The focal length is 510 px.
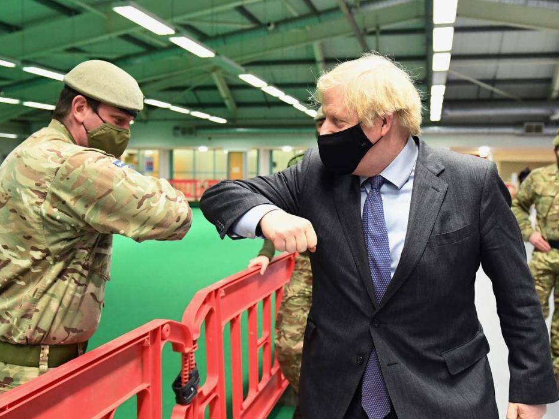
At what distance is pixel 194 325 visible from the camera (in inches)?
84.5

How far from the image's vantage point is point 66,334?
5.73ft

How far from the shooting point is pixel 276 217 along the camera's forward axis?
4.22 feet

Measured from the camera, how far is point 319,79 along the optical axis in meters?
1.43

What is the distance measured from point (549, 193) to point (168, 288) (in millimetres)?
4814

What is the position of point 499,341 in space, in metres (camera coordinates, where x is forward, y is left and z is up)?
(4.79, -2.07, -1.24)

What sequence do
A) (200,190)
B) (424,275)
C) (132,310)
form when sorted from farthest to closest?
1. (200,190)
2. (132,310)
3. (424,275)

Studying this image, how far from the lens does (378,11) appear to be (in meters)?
14.3

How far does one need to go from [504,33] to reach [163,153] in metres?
16.6

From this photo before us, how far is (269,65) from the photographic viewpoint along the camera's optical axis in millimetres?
20173

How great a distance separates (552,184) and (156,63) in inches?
598

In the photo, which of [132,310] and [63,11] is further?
[63,11]

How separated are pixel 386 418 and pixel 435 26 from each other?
8.05 metres

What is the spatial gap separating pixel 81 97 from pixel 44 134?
20 cm

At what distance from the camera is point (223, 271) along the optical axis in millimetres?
8369

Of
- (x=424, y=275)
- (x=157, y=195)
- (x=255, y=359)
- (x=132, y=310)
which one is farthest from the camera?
(x=132, y=310)

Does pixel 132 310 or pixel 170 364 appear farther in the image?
pixel 132 310

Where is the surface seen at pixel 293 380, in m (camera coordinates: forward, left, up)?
(3.48, -0.10, -1.16)

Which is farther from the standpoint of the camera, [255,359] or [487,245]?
[255,359]

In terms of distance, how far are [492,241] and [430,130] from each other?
20.6 m

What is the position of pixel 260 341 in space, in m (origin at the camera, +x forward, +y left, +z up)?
(3.54, 0.13, -0.91)

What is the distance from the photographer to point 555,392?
148 centimetres

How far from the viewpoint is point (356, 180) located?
4.94 feet
